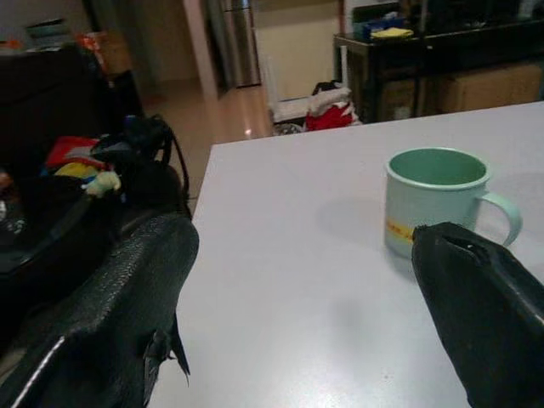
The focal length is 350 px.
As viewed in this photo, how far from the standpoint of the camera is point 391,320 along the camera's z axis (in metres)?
0.255

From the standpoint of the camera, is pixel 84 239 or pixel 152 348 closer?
pixel 152 348

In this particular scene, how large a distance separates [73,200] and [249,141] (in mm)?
717

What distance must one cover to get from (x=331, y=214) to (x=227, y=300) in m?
0.150

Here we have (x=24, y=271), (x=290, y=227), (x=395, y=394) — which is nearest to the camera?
(x=395, y=394)

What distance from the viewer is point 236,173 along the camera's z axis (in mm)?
492

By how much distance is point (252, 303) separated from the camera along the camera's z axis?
28.7 centimetres

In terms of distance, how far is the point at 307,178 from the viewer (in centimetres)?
45.6

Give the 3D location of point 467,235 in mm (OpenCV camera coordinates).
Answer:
(45, 7, 81)

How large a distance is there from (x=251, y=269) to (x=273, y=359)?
0.096m

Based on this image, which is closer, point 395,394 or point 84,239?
point 395,394

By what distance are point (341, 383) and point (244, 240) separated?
177 millimetres

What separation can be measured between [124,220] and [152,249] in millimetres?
1096

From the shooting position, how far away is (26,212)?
1.003 meters

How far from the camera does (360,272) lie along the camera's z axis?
30.0 centimetres

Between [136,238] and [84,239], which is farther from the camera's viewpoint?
[84,239]

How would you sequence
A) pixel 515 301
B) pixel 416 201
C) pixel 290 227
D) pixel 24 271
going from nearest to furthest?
pixel 515 301, pixel 416 201, pixel 290 227, pixel 24 271

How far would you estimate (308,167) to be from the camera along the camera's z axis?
48.0 centimetres

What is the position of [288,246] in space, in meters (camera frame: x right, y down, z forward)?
(0.014, 0.041, 0.342)

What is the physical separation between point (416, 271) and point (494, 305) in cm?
3.5

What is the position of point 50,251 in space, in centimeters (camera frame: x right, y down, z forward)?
(-54.9, 11.4, 85.1)

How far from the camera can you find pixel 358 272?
11.83 inches

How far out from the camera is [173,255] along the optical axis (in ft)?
0.275
